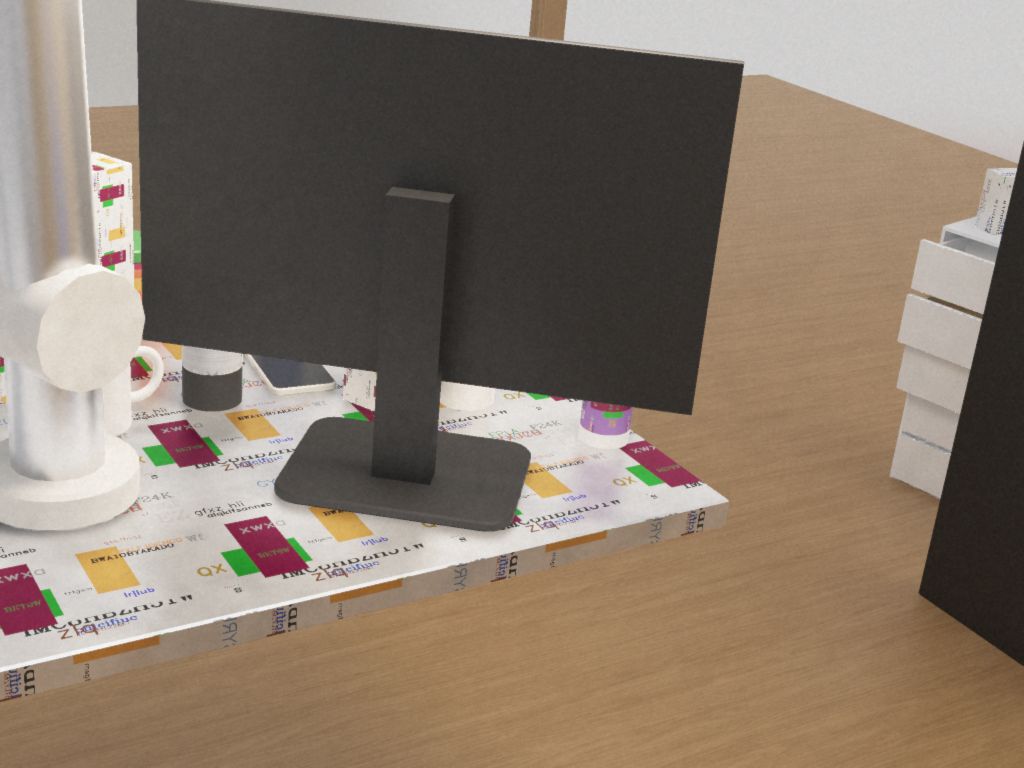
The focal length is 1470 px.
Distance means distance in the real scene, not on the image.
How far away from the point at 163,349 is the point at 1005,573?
1.806 meters

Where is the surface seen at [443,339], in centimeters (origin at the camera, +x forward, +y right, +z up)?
(130.7, -6.1, 4.0)

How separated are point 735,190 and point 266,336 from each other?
4.445 m

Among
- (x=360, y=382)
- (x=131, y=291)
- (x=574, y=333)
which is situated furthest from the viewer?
(x=360, y=382)

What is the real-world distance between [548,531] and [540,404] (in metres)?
0.268

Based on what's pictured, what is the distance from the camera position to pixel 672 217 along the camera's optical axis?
1240 millimetres

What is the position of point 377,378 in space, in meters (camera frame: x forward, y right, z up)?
(1.310, -0.120, 0.005)

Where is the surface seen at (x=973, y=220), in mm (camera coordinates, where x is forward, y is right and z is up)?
(3272, 1031, 365)

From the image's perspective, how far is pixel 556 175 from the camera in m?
1.240

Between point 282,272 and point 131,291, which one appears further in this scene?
point 282,272

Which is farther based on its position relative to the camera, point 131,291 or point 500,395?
point 500,395

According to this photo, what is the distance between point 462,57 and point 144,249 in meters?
0.344

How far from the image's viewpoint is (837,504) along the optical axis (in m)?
3.309

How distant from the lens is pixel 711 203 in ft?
4.038

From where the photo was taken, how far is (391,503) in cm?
130.8

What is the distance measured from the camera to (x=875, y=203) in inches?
220.33

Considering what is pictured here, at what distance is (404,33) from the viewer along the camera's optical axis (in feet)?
3.974

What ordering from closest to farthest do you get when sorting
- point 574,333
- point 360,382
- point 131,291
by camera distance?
point 131,291 → point 574,333 → point 360,382

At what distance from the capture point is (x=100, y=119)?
5.746 metres

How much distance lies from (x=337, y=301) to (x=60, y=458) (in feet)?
0.900

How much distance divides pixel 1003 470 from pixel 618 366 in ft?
5.473

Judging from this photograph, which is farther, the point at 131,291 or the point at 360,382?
the point at 360,382

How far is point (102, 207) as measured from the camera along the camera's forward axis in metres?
1.475
